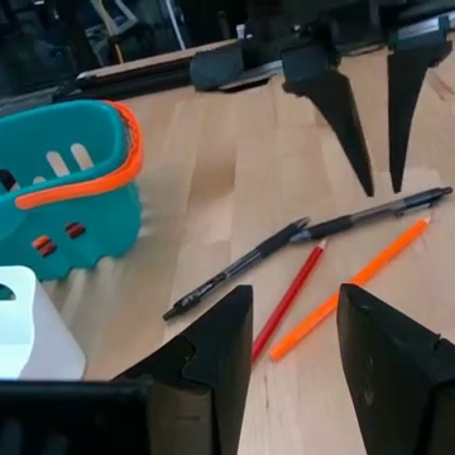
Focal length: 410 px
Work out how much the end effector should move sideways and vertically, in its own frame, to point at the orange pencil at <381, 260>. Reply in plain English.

The gripper should go 0.079 m right and 0.069 m down.

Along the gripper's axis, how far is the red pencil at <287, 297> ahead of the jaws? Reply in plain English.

The red pencil at <287, 297> is 0.165 m ahead.

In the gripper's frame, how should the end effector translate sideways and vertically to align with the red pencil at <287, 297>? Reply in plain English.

In the gripper's own frame, pointing the fingers straight at the red pencil at <287, 297> calls for a shift of 0.009 m right and 0.090 m down.

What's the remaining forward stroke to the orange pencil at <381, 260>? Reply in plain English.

Still 0.182 m.

